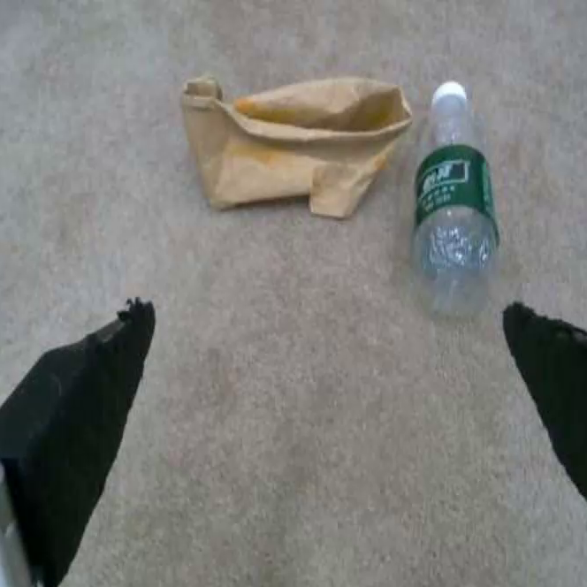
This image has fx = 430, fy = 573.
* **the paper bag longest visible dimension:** 17 centimetres
